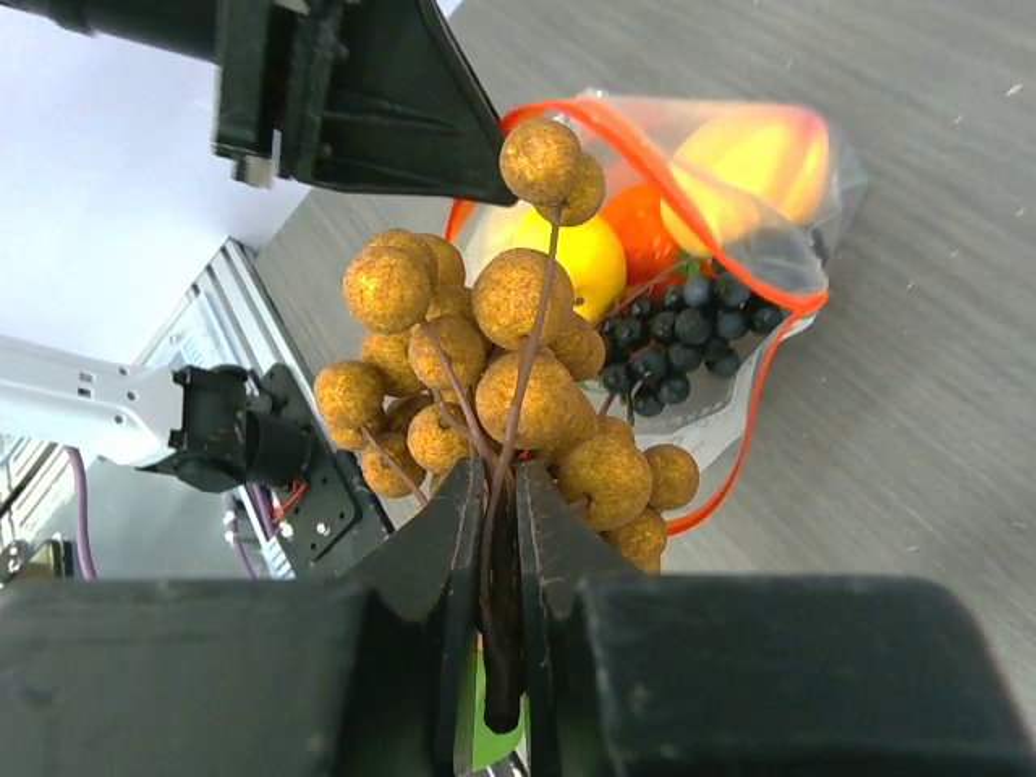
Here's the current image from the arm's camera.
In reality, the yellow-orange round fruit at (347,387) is 18 millimeters wide.
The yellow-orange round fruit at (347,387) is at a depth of 172 millimeters.
